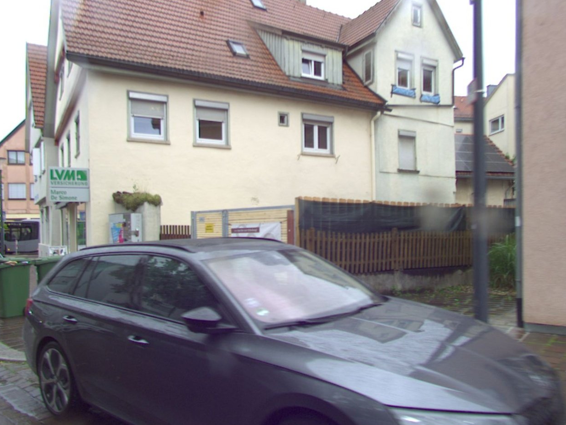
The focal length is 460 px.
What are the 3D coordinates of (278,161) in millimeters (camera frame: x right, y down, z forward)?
(-139, -1558, 14439)

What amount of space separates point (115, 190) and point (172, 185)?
5.11ft

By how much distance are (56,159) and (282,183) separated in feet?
42.5

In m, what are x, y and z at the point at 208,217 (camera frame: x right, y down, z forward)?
(-1.75, 0.12, 10.65)

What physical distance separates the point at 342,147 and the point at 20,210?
39.6m

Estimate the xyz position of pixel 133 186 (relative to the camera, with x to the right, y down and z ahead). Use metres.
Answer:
(-4.04, -0.66, 12.17)

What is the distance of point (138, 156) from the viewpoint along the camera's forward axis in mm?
12293

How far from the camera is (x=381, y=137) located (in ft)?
54.5

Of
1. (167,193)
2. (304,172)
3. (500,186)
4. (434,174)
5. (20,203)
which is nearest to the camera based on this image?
(167,193)

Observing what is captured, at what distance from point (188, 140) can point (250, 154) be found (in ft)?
6.42

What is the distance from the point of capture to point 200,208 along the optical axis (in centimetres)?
1312

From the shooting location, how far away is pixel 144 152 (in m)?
12.4

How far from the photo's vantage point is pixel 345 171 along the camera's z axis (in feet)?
51.6

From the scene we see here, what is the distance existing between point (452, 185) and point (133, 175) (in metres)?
12.4

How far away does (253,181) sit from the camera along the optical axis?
14.0 metres

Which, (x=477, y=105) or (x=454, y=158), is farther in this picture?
(x=454, y=158)

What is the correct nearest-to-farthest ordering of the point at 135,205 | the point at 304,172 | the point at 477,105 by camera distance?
the point at 477,105
the point at 135,205
the point at 304,172

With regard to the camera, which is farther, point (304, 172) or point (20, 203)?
point (20, 203)

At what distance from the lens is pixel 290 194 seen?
14629mm

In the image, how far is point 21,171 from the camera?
145 feet

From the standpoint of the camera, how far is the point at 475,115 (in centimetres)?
412

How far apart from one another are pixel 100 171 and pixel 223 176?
135 inches

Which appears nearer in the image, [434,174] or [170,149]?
[170,149]
